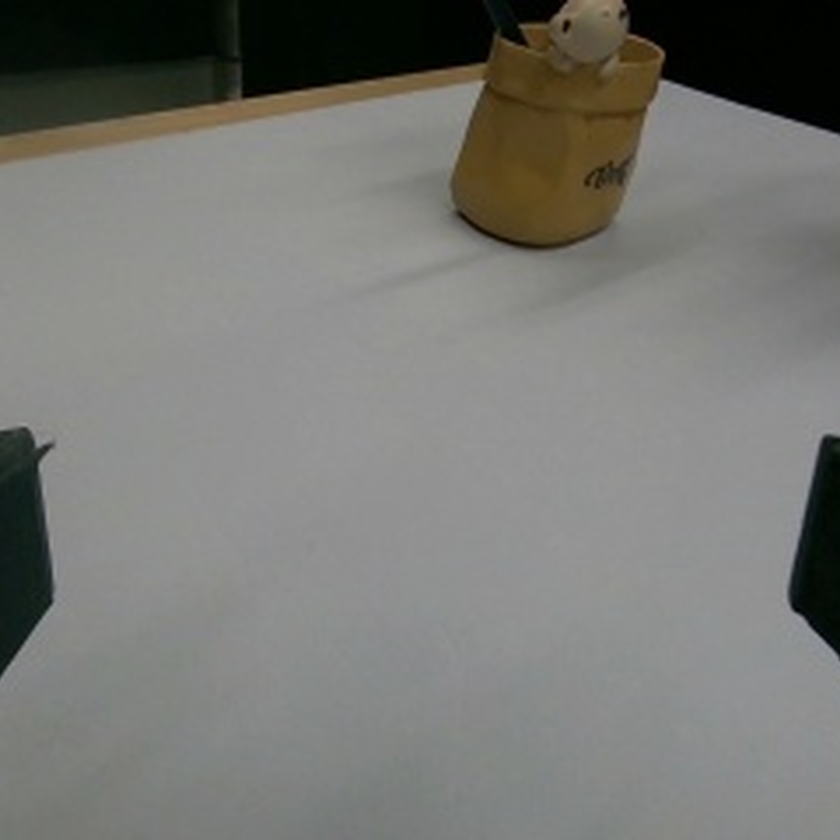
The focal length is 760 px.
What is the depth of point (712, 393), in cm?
26.4
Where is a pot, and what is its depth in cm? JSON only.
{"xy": [554, 141], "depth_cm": 31.1}
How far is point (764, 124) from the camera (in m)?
0.520
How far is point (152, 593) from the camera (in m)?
0.181
